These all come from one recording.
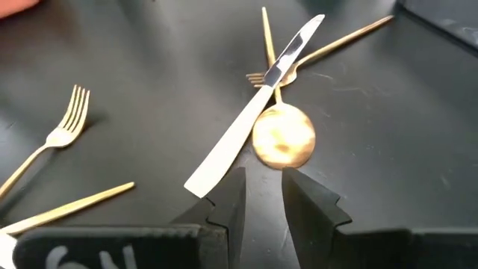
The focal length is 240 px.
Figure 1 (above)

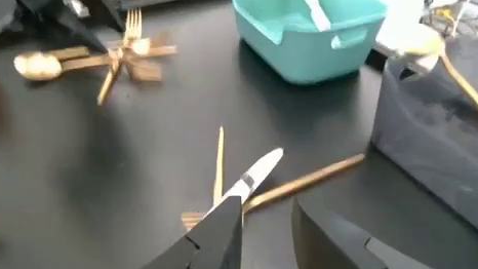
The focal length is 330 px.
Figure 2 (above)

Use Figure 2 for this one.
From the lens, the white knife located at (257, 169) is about twenty-nine centimetres away.
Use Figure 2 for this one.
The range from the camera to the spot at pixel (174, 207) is twenty-nine centimetres.
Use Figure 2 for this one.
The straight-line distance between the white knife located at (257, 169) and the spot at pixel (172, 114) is fourteen centimetres.
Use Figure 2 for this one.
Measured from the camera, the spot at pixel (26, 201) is twenty-nine centimetres away.
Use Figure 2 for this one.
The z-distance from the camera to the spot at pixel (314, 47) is thirty-eight centimetres.
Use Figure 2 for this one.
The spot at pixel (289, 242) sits twenty-six centimetres from the camera.
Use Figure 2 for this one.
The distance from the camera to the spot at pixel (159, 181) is thirty-one centimetres.
